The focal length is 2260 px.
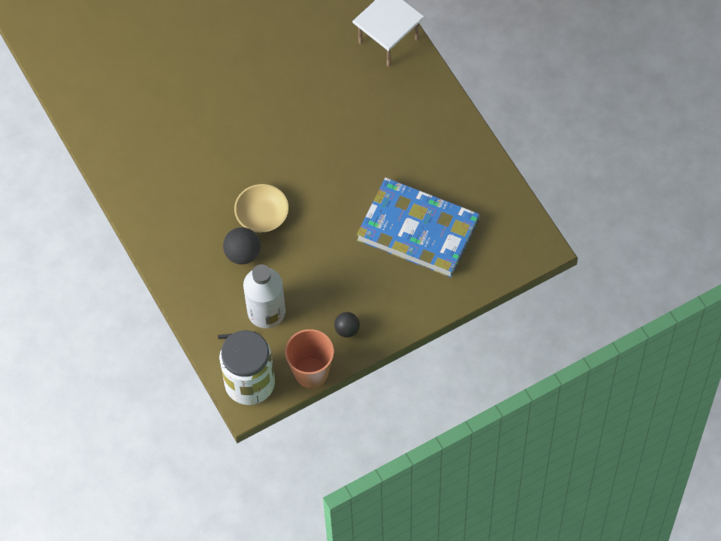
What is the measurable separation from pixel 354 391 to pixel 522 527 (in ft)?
3.46

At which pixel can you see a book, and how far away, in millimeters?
[417,227], 3866 millimeters

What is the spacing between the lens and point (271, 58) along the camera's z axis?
159.16 inches

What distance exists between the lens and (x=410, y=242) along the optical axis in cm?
385.4

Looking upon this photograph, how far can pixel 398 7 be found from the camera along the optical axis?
399.5 cm

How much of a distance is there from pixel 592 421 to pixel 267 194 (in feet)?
2.73

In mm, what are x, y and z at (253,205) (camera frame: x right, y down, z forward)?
(-185, -112, 3911)

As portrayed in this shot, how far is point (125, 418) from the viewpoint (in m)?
4.62

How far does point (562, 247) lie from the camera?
3870mm

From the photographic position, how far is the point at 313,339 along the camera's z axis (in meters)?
3.73

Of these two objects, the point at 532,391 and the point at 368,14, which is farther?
the point at 368,14

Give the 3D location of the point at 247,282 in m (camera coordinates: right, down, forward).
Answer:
(-0.186, 0.019, 3.725)

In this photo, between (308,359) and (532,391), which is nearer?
(532,391)

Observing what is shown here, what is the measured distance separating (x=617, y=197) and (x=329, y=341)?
1.29 m

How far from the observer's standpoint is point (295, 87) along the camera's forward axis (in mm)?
4016

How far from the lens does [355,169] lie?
3.94 meters

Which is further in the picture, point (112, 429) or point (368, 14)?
point (112, 429)

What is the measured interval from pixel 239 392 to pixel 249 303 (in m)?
0.15

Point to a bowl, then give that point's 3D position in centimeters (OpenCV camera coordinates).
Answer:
(261, 208), at (-17.0, -10.7, 390.9)
